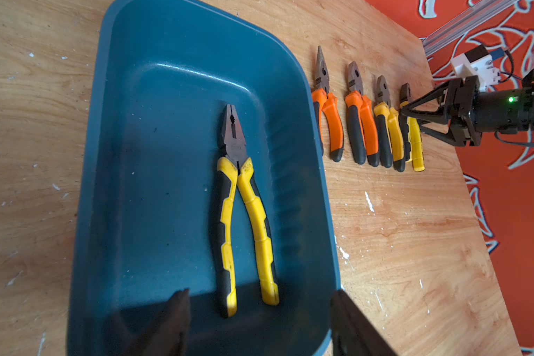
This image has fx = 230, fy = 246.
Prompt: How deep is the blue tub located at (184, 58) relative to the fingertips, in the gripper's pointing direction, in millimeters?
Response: 174 millimeters.

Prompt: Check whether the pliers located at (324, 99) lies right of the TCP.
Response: Yes.

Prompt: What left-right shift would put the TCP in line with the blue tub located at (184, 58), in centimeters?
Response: Left by 6.6 centimeters.

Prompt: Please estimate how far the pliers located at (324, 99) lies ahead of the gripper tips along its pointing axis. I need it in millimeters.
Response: 251 millimeters.

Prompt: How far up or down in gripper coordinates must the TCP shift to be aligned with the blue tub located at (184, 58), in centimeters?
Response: Up by 7.5 centimeters.

